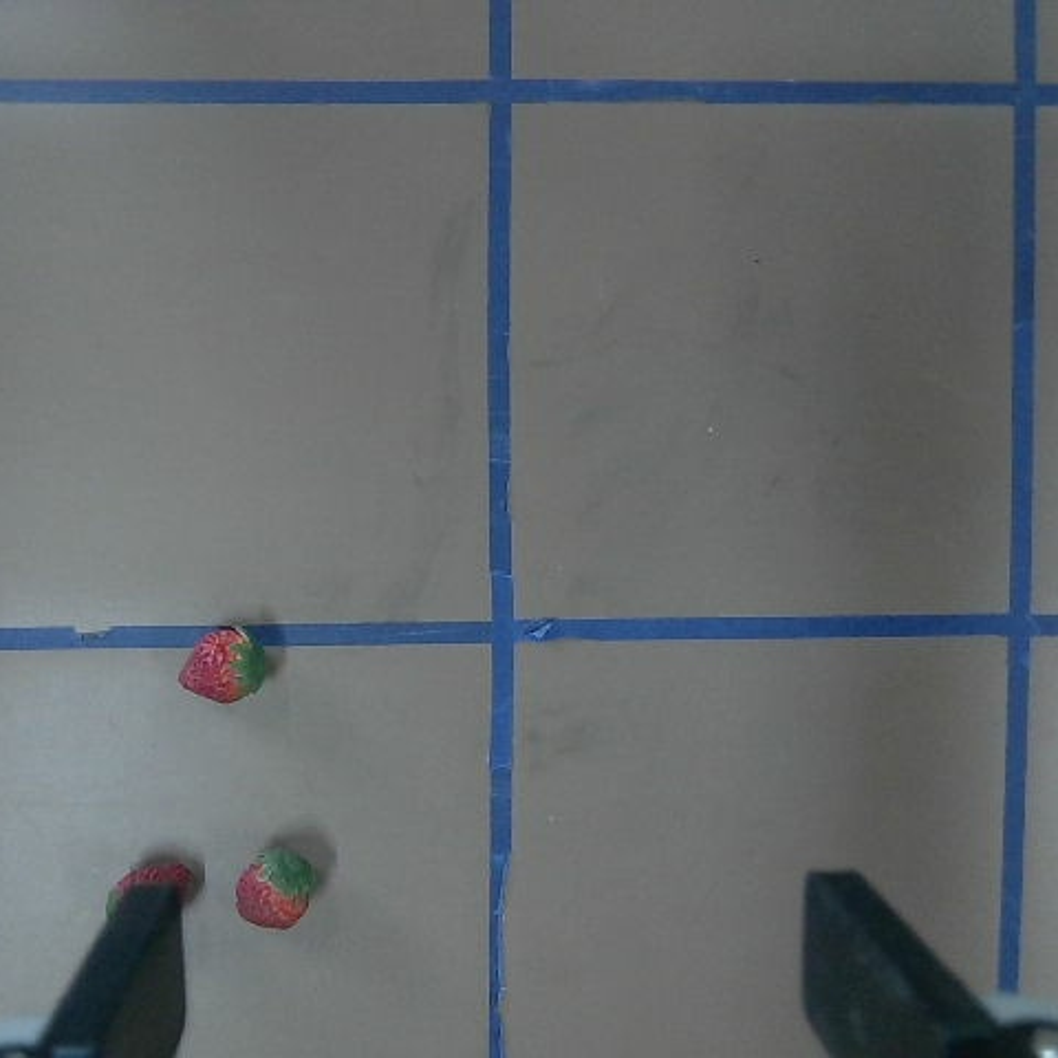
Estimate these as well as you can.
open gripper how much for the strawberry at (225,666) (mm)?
Approx. 31 millimetres
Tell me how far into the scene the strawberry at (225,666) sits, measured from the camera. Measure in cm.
Approx. 43 centimetres
